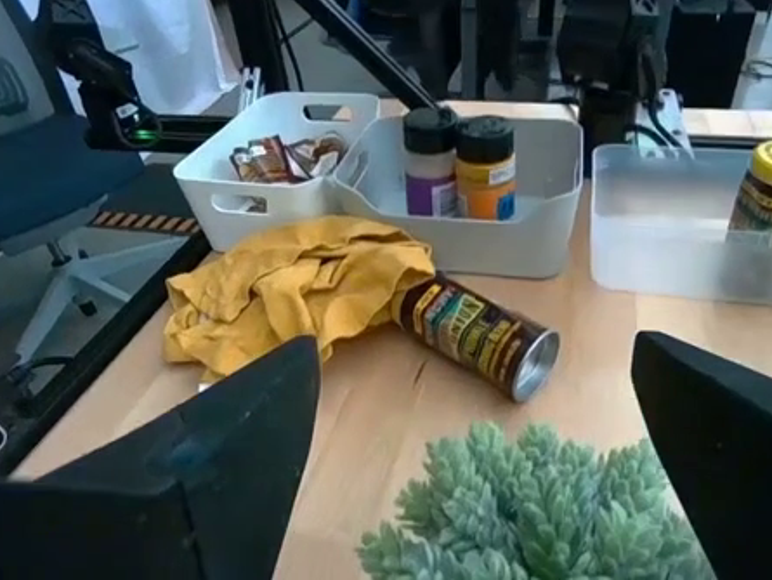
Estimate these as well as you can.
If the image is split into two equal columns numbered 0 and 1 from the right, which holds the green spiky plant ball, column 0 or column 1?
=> Column 0.
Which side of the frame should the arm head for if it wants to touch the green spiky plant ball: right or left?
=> Right.
